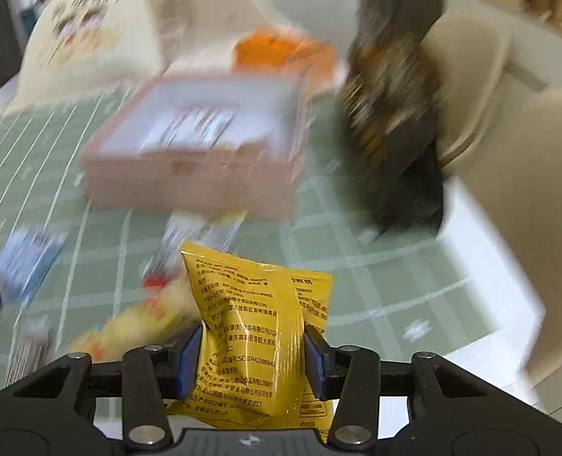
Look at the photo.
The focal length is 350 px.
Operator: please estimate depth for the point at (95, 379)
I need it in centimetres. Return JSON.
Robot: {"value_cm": 7.4}
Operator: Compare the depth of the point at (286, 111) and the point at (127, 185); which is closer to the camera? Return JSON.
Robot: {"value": "point at (127, 185)"}
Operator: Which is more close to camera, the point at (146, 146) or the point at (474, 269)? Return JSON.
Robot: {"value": "point at (474, 269)"}
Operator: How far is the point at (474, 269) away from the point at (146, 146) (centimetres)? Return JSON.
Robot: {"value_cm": 37.0}
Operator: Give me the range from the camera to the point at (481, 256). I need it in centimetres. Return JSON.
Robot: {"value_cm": 27.6}
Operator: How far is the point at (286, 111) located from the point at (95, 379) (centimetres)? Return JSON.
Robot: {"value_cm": 40.0}
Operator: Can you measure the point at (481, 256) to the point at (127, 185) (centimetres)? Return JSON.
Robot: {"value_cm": 32.6}
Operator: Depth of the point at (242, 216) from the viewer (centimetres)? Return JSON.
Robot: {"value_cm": 29.9}
